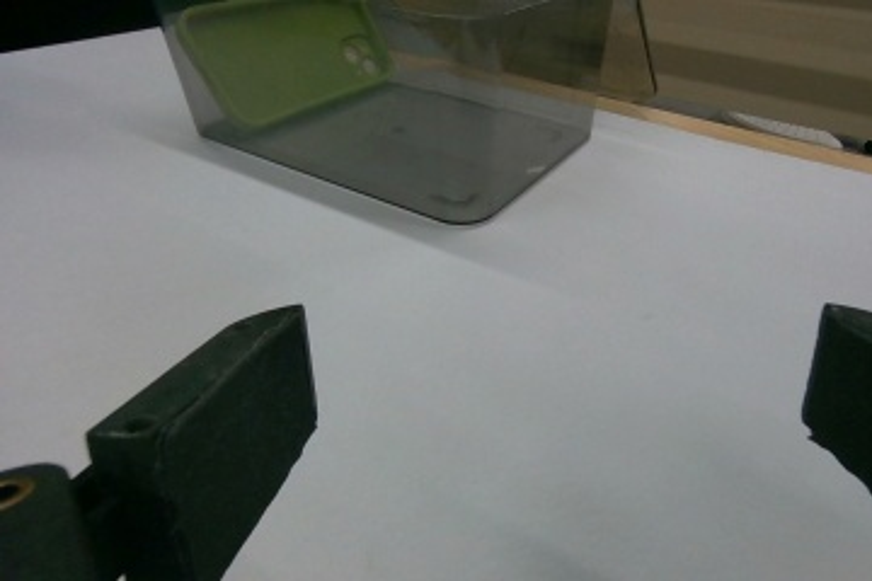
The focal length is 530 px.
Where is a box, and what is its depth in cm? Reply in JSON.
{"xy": [417, 100], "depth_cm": 23.4}
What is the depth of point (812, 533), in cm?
15.0
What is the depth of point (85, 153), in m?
0.314
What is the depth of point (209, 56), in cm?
29.0
